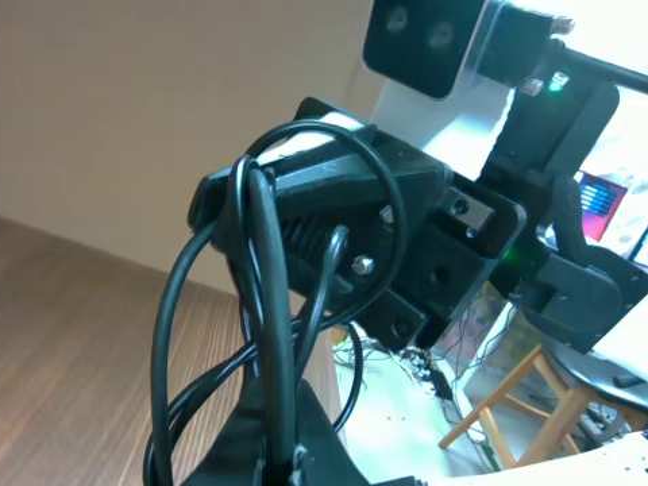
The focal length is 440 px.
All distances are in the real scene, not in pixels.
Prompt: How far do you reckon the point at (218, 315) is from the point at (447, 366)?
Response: Looks like 210.1 centimetres.

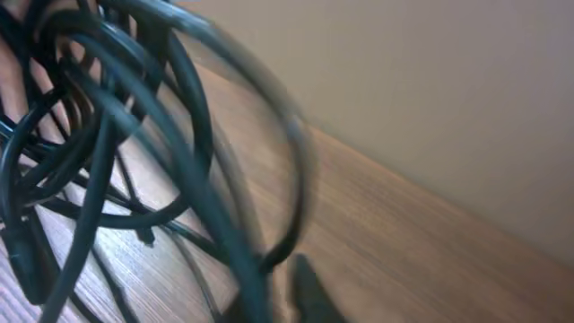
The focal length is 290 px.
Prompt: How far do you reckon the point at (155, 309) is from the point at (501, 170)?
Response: Looks like 59.6 centimetres.

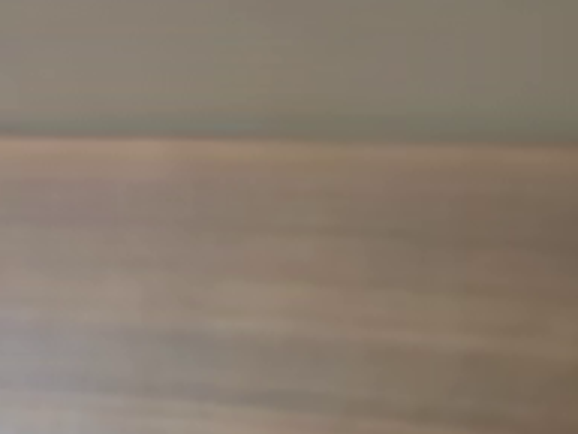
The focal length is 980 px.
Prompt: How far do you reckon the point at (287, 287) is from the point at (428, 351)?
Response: Looks like 10.4 centimetres.

